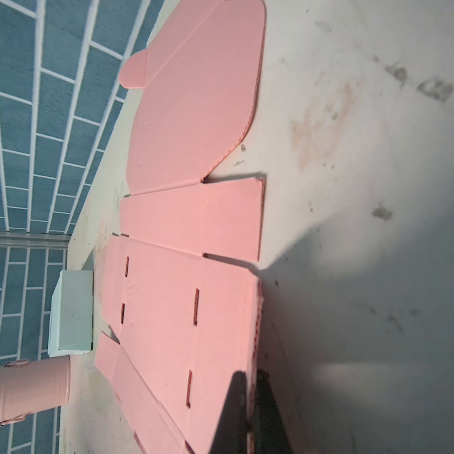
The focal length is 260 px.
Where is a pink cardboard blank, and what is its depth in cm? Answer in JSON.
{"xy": [198, 220], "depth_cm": 15.3}
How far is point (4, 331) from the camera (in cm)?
63.2
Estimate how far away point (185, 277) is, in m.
0.16
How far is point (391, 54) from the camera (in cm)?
7.8
